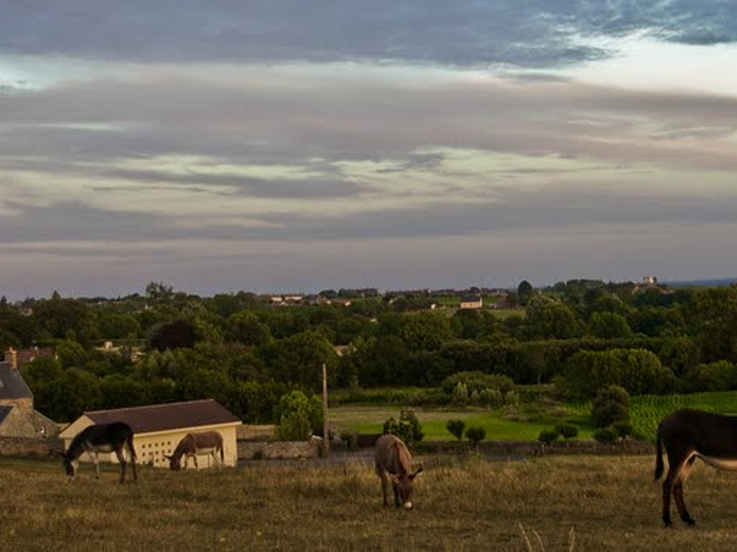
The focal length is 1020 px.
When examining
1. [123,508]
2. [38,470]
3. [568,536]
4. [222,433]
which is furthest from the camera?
[222,433]

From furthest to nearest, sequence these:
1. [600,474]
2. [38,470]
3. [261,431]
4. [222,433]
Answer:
[261,431], [222,433], [38,470], [600,474]

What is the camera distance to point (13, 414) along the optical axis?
45.8 meters

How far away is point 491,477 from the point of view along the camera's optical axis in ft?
66.2

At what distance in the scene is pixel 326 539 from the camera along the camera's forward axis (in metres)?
12.9

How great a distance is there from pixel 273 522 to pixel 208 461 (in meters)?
25.0

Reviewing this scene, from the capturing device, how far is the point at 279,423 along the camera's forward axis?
5532cm

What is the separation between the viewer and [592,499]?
16.6 metres

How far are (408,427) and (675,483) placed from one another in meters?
36.8

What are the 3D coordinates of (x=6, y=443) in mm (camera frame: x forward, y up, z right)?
(36614, -5970, -12908)

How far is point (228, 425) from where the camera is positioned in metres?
45.0

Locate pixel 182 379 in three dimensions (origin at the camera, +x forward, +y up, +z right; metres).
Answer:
(63.79, -6.47, -11.58)

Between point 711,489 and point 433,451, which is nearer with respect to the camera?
point 711,489

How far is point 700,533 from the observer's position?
1284cm

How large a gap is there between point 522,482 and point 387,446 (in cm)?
333

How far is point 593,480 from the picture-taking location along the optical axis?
19475mm

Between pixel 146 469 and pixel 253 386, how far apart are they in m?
34.5

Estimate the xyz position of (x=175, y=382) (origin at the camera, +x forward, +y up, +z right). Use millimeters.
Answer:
(64544, -6730, -12173)

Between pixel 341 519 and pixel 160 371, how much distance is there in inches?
2537

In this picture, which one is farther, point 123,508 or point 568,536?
point 123,508

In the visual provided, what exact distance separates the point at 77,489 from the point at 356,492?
5544 mm

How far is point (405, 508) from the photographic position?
16.1 m

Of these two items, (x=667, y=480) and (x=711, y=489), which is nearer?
(x=667, y=480)
